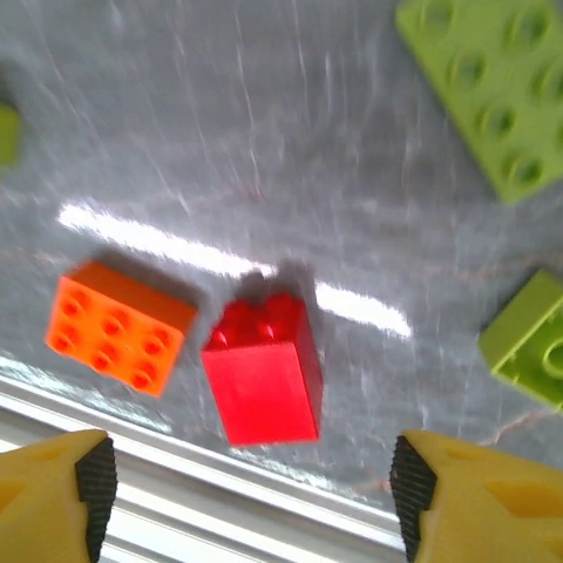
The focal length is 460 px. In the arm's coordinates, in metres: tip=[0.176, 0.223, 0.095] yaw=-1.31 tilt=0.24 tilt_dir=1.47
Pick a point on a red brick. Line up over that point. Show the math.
Red brick: at (262, 370)
Spot straight below the gripper: (291, 328)
Error right in the picture ≈ -0.008 m
Error up in the picture ≈ -0.012 m
Picture right, in the arm's axes = (cos(yaw), sin(yaw)) = (cos(-1.31), sin(-1.31)) = (0.258, -0.966)
Picture up, in the arm's axes = (-sin(yaw), cos(yaw)) = (0.966, 0.258)
Move = error right × picture right + error up × picture up = -0.008 × (0.258, -0.966) + (-0.012) × (0.966, 0.258) = (-0.014, 0.005) m
Goal = tip + move = (0.176, 0.223) + (-0.014, 0.005) = (0.162, 0.228) m
Distance to move = √((-0.014)² + 0.005²) = 0.015 m
Already lined up (within 0.02 m)? 0.015 < 0.02, so yes
